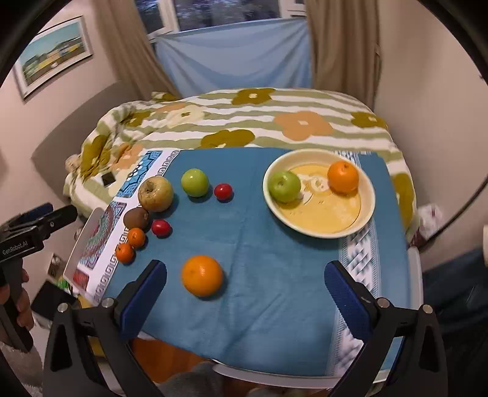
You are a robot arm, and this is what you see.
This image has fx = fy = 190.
- Towing the orange located at (202, 274) and the green apple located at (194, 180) away from the lens together, is the orange located at (202, 274) the trailing one?
- Yes.
- Scanning this photo from bottom to top, which of the green apple or the orange located at (202, 274) do you reach last?
- The green apple.
